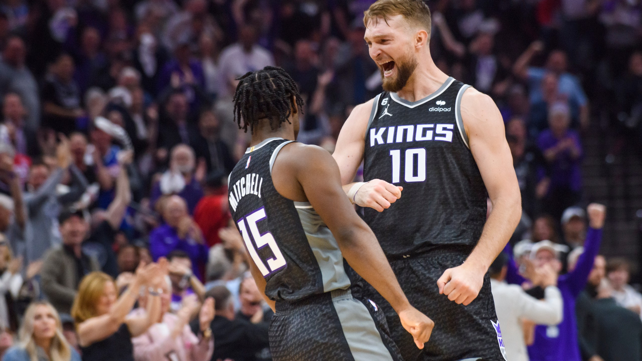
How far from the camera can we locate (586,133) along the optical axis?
2722 centimetres

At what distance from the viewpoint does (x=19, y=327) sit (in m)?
14.8

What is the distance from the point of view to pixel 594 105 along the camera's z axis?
2791 centimetres

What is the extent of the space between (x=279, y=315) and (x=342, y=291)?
30 centimetres

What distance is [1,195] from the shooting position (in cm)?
1655

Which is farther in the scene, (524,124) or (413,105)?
(524,124)

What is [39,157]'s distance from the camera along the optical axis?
63.9ft

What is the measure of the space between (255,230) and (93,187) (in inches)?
486

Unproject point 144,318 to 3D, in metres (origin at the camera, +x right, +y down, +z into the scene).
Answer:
(-1.44, 1.13, 13.20)

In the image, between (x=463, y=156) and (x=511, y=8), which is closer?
(x=463, y=156)

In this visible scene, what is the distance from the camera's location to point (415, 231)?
7.37m

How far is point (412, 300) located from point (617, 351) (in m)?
9.93

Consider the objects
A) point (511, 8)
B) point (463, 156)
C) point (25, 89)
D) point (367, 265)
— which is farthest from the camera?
point (511, 8)

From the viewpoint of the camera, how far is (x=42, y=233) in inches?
679

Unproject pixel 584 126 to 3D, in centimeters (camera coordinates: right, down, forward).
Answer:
(428, -88, 2625)

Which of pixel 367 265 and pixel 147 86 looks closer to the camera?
pixel 367 265

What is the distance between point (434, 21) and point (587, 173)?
3.60 metres

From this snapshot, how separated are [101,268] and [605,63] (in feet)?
42.9

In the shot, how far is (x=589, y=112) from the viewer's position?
91.7 feet

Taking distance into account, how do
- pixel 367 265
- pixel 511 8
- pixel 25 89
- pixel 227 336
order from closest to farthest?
pixel 367 265 < pixel 227 336 < pixel 25 89 < pixel 511 8

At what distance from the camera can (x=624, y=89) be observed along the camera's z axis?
2664cm

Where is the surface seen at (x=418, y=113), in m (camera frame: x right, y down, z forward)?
(0.46, -0.32, 7.62)

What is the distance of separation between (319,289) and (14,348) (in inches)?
267
